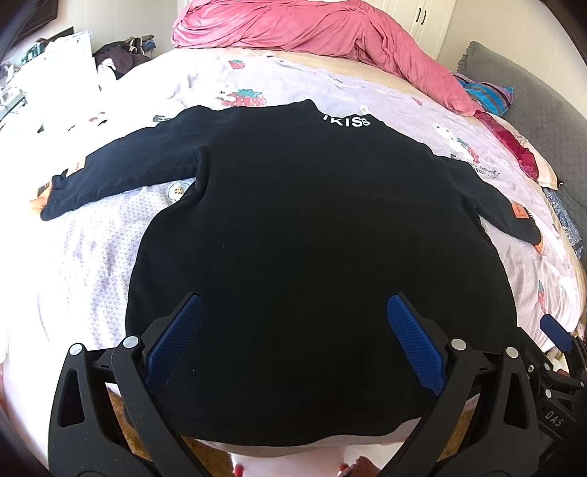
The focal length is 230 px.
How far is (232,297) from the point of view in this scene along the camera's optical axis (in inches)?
6.26

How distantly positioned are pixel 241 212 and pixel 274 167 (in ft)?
0.239

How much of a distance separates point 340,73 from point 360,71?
19.3cm

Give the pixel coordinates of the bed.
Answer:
(92,257)

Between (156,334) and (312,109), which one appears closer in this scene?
(156,334)

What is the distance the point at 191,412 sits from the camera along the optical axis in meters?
0.109

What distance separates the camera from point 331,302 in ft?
0.559

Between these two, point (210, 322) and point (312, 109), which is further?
point (312, 109)

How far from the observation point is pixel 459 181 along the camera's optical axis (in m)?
0.322

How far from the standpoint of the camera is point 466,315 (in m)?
0.175

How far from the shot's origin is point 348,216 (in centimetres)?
22.7

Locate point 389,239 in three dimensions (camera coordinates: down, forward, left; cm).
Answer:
(0.6, 21.7, -9.8)

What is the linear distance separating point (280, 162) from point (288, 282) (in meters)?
0.142

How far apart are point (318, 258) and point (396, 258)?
8.1 centimetres

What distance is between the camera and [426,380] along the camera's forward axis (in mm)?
61

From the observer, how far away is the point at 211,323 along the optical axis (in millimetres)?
146

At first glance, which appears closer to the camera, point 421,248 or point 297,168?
point 421,248

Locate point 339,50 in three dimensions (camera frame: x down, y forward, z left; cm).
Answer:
(-94.1, 86.4, -24.1)
